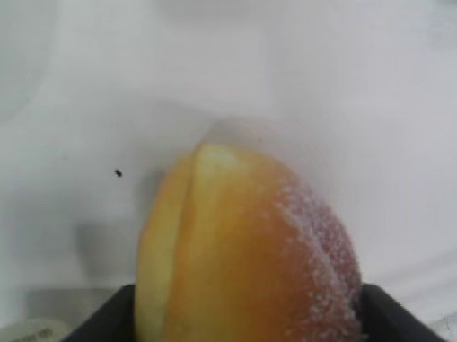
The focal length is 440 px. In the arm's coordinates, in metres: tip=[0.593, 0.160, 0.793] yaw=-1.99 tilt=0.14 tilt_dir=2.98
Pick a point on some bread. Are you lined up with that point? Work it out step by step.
Bread: pixel (250, 305)
Spot straight below the gripper: (247, 258)
Error right in the image ~ -0.002 m
Error up in the image ~ 0.029 m, after correcting for the viewing angle (in raw pixels, the point is below the landing spot)
Image right, in the arm's axes = (cos(yaw), sin(yaw)) = (cos(-1.99), sin(-1.99)) = (-0.407, -0.913)
Image up, in the arm's axes = (-sin(yaw), cos(yaw)) = (0.913, -0.407)
Move = error right * image right + error up * image up = -0.002 * (-0.407, -0.913) + 0.029 * (0.913, -0.407) = (0.027, -0.010) m
Goal = tip + move = (0.593, 0.160) + (0.027, -0.010) = (0.620, 0.150) m
Length of the move = sqrt(0.027**2 + (-0.010)**2) = 0.029 m
Lined up (within 0.02 m)? 0.029 >= 0.02, so no
